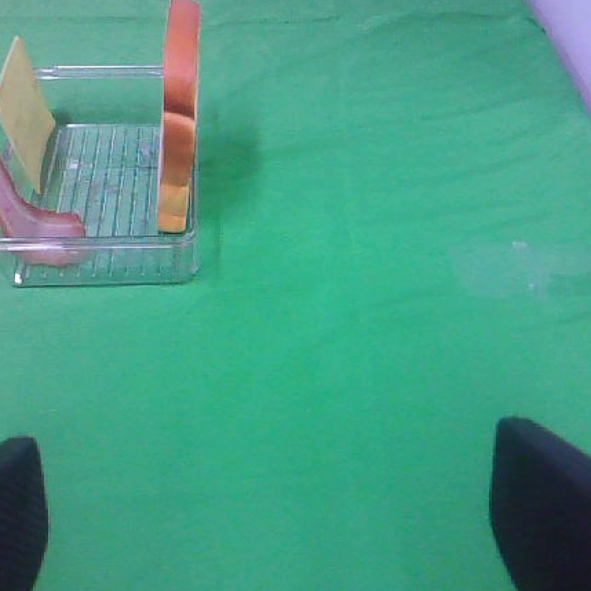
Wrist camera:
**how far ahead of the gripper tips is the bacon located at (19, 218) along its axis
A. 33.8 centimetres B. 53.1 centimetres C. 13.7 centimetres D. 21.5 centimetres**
A

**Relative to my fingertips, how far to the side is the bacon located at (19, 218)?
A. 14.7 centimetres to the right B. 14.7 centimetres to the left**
B

